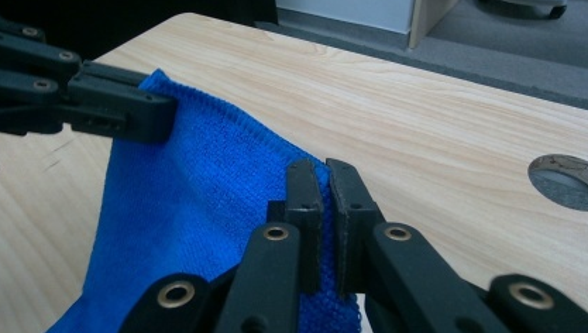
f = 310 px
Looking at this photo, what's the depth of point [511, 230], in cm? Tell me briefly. Relative to the camera, point [511, 230] sits at a depth of 19.7 centimeters.
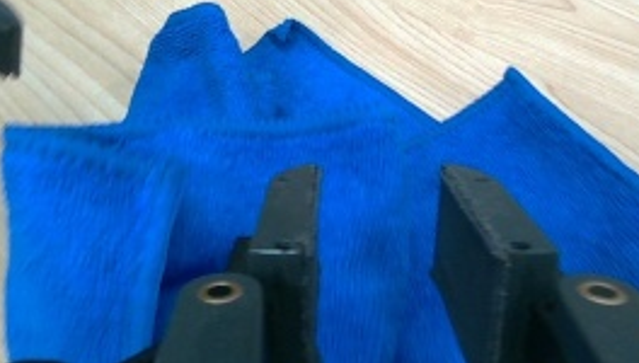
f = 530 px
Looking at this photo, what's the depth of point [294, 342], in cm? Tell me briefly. Relative to the camera, point [294, 342] sits at a depth of 7.4 centimeters.
